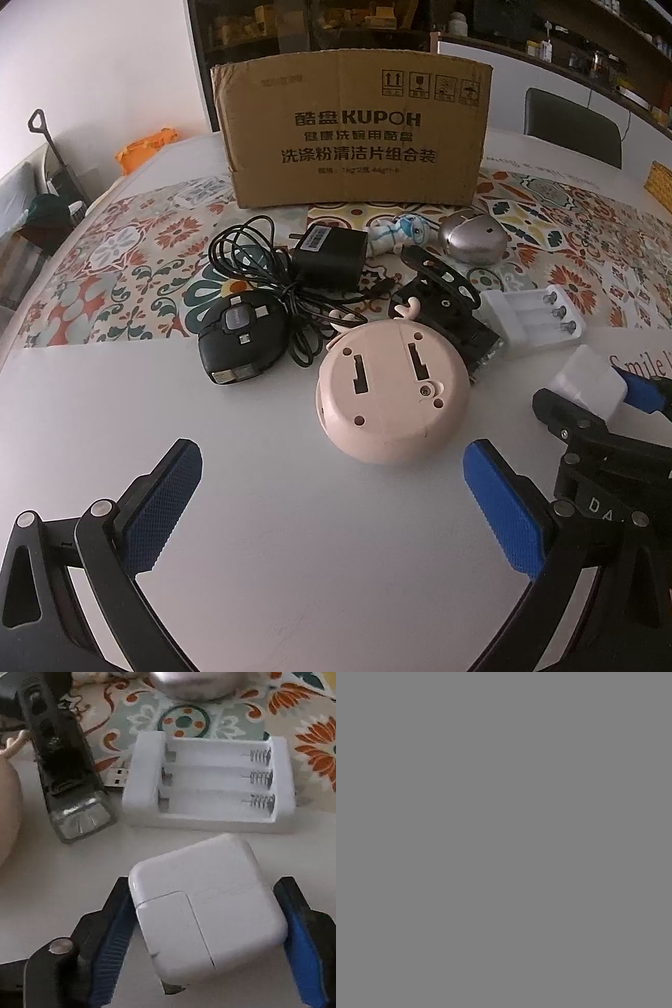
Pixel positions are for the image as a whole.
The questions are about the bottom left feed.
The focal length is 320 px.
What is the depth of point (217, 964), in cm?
8.5
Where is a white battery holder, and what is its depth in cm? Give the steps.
Location: (208, 781)
Endpoints: (126, 778), (295, 785)
Size in the image = sqrt((295 - 126)**2 + (785 - 778)**2) = 169 px
Actual size ~ 7.4 cm
Distance from the camera = focal length * actual size / size in the image = 320 * 7.4 / 169 = 14.0 cm
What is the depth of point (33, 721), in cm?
12.4
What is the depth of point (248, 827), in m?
0.138
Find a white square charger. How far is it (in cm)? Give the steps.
Location: (208, 904)
Endpoints: (141, 931), (271, 888)
Size in the image = sqrt((271 - 141)**2 + (931 - 888)**2) = 137 px
Actual size ~ 4.3 cm
Distance from the camera = focal length * actual size / size in the image = 320 * 4.3 / 137 = 10.0 cm
